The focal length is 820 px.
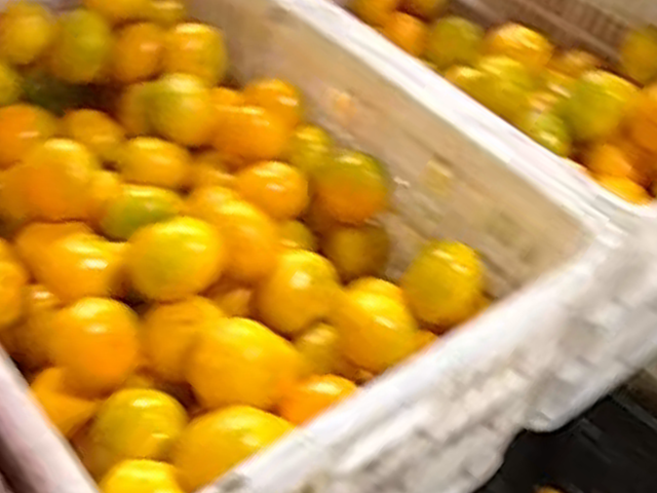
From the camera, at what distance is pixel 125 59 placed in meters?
0.815

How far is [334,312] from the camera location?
0.658 metres

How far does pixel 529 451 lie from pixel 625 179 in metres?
0.590

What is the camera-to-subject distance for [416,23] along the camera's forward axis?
113.0cm

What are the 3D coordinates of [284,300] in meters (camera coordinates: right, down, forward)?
(-0.037, 0.044, 0.645)

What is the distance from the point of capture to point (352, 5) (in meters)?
1.132

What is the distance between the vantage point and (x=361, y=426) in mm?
493

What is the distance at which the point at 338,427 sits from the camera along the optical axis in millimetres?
476

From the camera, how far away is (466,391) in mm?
629

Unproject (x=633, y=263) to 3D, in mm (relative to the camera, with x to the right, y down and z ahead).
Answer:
(232, 16, 667)

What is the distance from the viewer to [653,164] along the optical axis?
0.850 metres

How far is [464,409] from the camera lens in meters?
0.634

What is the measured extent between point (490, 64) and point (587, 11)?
0.274 metres

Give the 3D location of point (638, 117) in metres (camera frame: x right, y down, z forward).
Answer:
(0.296, -0.122, 0.853)

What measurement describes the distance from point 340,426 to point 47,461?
0.554 feet
